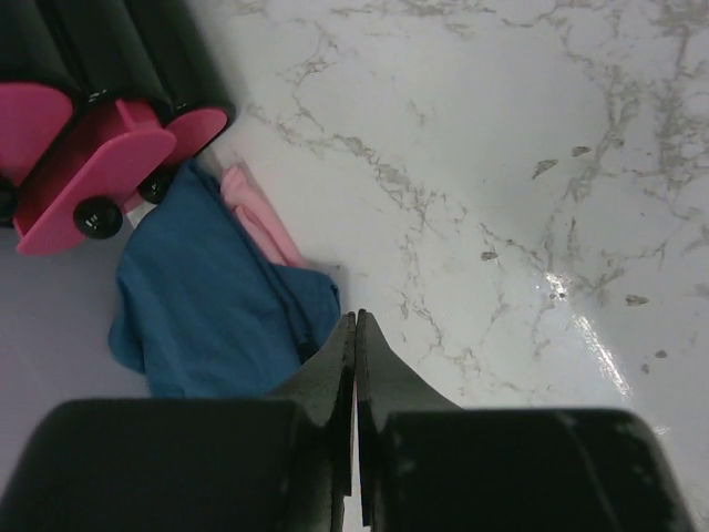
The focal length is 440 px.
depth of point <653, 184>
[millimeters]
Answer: 229
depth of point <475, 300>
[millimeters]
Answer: 288
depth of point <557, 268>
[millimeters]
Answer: 260
